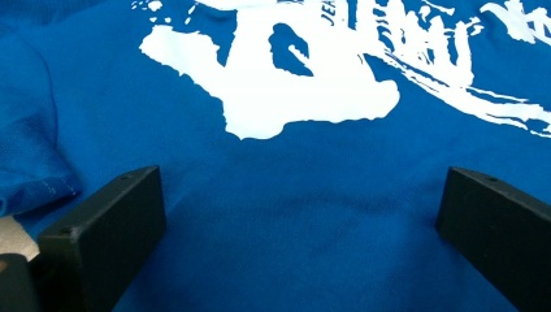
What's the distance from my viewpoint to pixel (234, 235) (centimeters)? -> That's 9.4 centimeters.
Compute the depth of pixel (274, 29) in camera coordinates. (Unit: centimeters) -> Roughly 14.0 centimeters from the viewpoint.
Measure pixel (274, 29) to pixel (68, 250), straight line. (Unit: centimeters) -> Estimated: 12.5 centimeters.
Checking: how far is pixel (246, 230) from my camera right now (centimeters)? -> The camera is 9.8 centimeters from pixel (246, 230).
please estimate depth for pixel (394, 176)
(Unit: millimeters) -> I'd say 111 millimeters.
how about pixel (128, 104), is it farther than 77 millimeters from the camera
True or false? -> true
